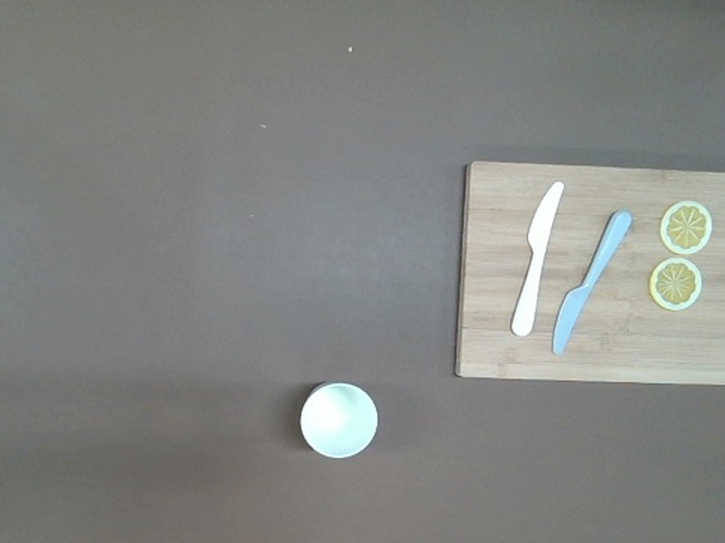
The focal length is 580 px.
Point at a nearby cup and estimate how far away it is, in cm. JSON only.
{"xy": [339, 418], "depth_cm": 59.1}
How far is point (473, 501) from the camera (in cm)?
67.6
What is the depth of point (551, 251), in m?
0.641
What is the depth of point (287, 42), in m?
0.629
